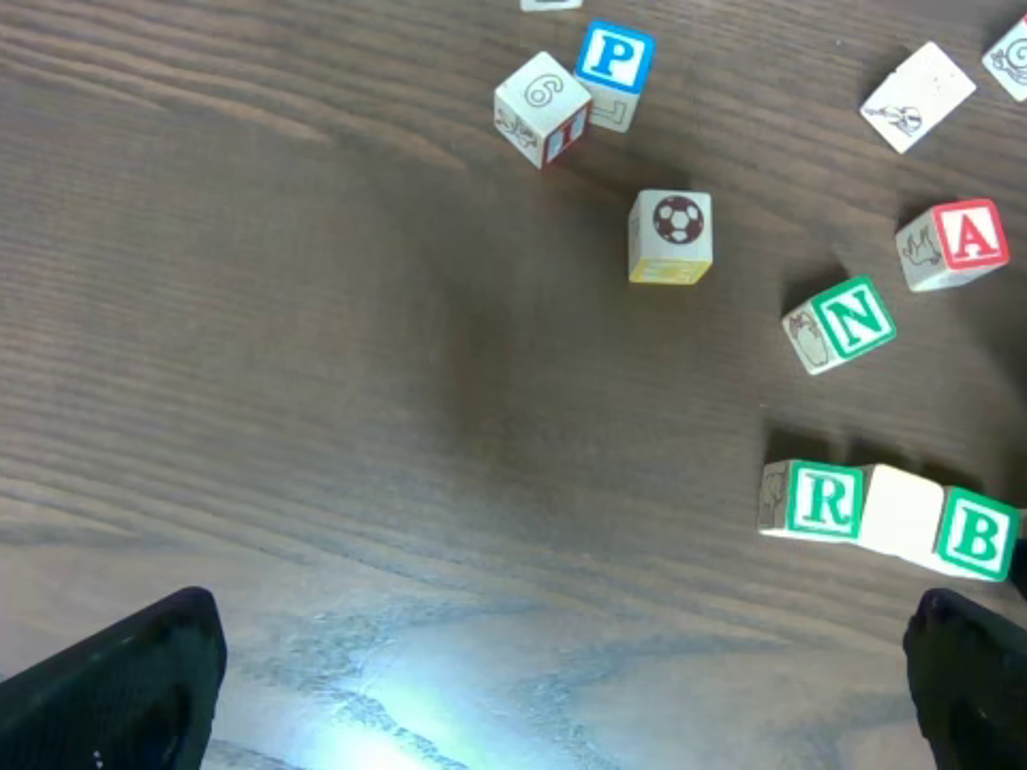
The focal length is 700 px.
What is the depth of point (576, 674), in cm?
27.7
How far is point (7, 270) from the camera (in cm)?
28.8
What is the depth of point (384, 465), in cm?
28.6
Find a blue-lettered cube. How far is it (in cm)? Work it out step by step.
Pixel: (619, 50)
Edges: (576, 64), (643, 87)
Size in the image = √((643 − 576)² + (87 − 64)²) = 71 px
Real size ≈ 3.0 cm
Depth = focal length × real size ÷ size in the image = 700 × 3.0 ÷ 71 = 29.6 cm
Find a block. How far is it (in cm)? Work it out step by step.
Pixel: (542, 99)
Edges: (510, 78), (572, 140)
Size in the image = √((572 − 510)² + (140 − 78)²) = 88 px
Real size ≈ 3.7 cm
Depth = focal length × real size ÷ size in the image = 700 × 3.7 ÷ 88 = 29.4 cm
